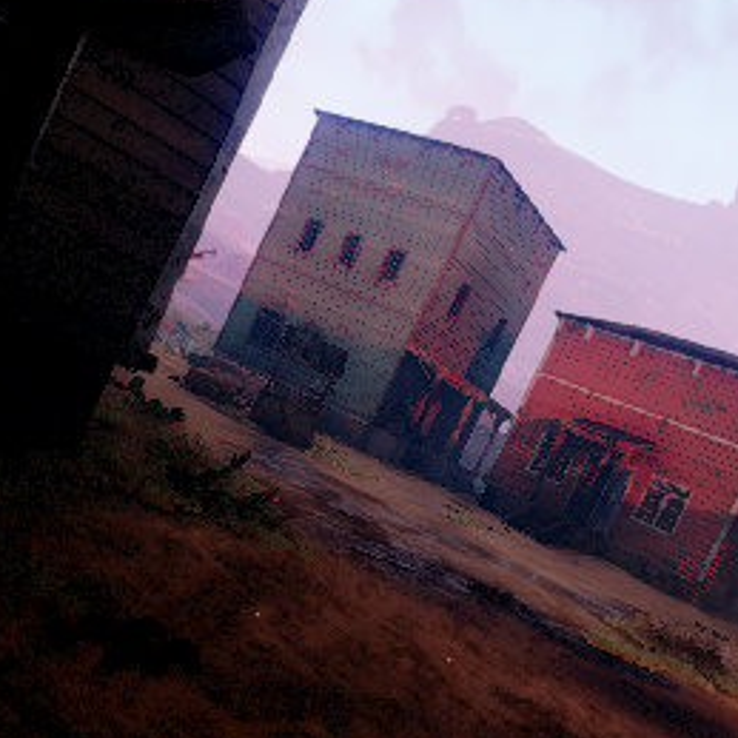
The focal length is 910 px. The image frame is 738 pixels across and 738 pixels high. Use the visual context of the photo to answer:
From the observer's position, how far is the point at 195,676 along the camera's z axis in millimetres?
3792

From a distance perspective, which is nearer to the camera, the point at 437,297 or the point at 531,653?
the point at 531,653

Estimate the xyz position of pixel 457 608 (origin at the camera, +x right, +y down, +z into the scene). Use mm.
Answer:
(860, 2371, 8737)

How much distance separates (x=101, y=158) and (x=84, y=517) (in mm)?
2604

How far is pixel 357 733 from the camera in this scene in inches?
157

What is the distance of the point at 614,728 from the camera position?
6632 millimetres

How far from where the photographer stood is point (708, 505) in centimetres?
2649

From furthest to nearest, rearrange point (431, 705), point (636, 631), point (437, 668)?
1. point (636, 631)
2. point (437, 668)
3. point (431, 705)

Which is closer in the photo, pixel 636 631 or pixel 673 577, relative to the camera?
pixel 636 631

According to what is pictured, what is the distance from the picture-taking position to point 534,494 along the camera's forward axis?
1100 inches

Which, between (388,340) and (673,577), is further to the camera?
(388,340)

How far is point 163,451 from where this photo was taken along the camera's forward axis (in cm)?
749

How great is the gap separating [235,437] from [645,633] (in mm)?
7152

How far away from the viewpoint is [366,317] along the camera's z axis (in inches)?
1318

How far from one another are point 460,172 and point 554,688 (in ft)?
91.3

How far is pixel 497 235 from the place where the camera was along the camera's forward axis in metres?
34.7

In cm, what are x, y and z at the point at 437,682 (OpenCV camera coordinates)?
(42, 196, 549)

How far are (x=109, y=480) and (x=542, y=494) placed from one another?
950 inches

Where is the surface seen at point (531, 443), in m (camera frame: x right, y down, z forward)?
(5.43, 2.62, 30.59)

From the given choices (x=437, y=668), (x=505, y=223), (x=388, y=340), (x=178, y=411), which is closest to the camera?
(x=437, y=668)

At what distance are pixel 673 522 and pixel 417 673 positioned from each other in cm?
2324

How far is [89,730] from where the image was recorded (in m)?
2.88

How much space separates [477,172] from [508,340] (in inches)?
332
